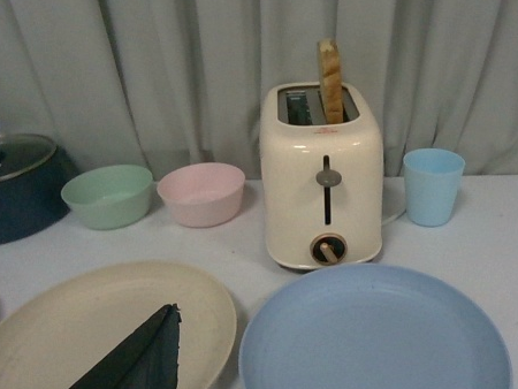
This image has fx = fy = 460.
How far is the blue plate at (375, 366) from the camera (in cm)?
37.4
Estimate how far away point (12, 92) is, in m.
0.634
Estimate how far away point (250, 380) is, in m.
0.375
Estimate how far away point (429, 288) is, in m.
0.463
